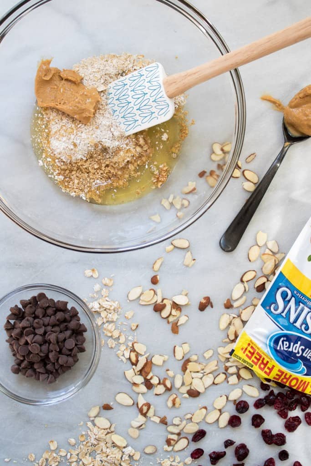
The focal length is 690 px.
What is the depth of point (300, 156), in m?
0.680
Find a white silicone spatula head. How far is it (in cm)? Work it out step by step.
Location: (140, 99)
Edges: (121, 127), (162, 66)
Size in the image = sqrt((162 - 121)**2 + (127 - 66)**2) = 73 px
Actual size ~ 6.5 cm
Distance = focal length * actual size / size in the image = 690 * 6.5 / 73 = 61.4 cm
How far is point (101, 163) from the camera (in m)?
0.630
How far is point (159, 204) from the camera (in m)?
0.667
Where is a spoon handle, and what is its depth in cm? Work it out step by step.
Location: (250, 207)
Edges: (224, 250), (288, 144)
Size in the image = sqrt((288 - 224)**2 + (250 - 144)**2) = 124 px
Actual size ~ 12.0 cm
Distance = focal length * actual size / size in the image = 690 * 12.0 / 124 = 66.8 cm
